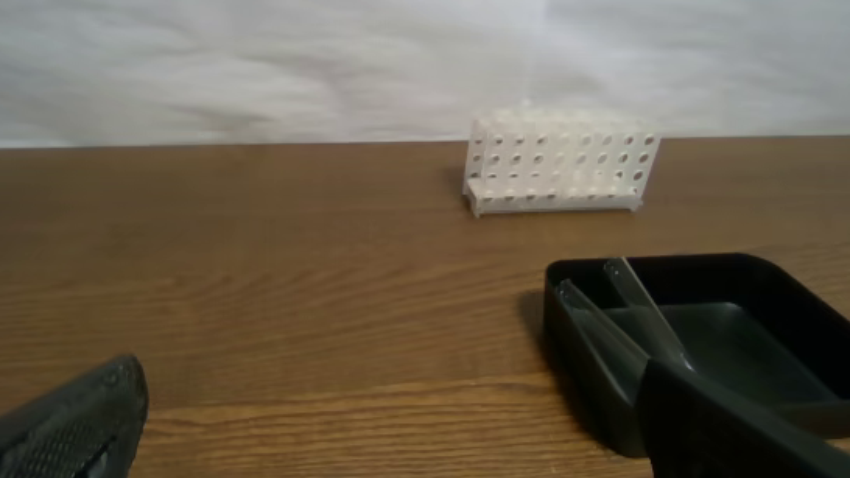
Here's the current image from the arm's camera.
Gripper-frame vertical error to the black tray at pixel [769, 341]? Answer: down by 17.7cm
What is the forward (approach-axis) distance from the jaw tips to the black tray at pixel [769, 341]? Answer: about 22.4cm
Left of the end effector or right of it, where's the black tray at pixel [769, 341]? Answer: right
